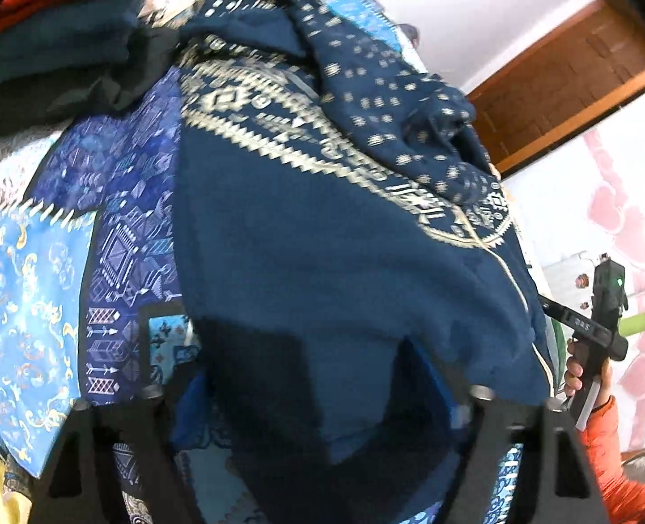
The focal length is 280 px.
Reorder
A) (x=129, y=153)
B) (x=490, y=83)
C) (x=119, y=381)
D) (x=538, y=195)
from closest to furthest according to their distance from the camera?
1. (x=119, y=381)
2. (x=129, y=153)
3. (x=538, y=195)
4. (x=490, y=83)

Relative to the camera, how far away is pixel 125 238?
13.2cm

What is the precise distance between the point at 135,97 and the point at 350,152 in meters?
0.21

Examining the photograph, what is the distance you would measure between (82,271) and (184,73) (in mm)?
189

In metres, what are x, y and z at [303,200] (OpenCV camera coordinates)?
(-0.010, -0.034, 0.147)

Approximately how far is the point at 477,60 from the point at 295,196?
7.329 ft

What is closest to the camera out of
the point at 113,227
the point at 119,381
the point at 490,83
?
the point at 119,381

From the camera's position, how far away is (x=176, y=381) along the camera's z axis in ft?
0.24

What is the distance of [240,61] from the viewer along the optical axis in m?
0.19

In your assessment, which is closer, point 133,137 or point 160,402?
point 160,402

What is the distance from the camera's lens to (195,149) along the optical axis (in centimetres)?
14.7

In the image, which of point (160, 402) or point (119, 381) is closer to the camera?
point (160, 402)

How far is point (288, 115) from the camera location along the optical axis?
17.9cm

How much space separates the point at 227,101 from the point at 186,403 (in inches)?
7.46

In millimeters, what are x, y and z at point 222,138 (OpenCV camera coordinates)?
(-62, -77, 152)

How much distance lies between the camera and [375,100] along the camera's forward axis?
20.0cm

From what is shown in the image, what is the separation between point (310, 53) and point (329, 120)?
0.08 metres

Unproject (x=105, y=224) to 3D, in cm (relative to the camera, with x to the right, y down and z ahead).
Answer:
(-13.9, -2.5, 13.4)

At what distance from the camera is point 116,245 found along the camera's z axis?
13.0 centimetres

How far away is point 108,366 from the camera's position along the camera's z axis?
4.22 inches

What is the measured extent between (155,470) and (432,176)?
0.23 meters

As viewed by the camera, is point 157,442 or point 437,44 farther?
point 437,44

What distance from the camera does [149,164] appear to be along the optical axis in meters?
0.15
